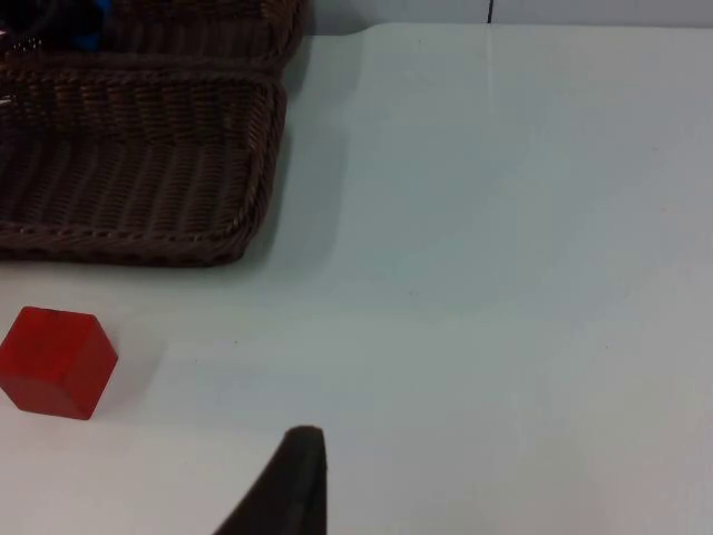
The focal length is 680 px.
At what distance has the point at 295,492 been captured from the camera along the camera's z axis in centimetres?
9.3

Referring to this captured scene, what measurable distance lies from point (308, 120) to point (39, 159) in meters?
0.23

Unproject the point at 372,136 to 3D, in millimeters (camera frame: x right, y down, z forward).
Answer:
(16, -134, 604)

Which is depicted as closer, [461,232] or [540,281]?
[540,281]

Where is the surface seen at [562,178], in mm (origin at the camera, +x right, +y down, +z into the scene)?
(170, -89, 561)

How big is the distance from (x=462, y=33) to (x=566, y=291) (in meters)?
0.34

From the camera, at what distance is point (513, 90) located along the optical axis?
0.64 metres

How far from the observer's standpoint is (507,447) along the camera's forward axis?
0.41m

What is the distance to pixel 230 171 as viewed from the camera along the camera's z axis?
1.835 ft

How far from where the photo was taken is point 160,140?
584 millimetres

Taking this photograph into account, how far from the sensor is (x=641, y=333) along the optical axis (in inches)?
18.17

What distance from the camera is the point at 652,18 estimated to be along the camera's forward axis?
70.1cm

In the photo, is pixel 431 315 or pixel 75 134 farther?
pixel 75 134

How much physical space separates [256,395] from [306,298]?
8.5 centimetres

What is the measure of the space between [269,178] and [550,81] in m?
0.32

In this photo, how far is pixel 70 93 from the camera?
1.871 ft

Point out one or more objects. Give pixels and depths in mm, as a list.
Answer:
- red cube [57, 361]: 403 mm

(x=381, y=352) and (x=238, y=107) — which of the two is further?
(x=238, y=107)
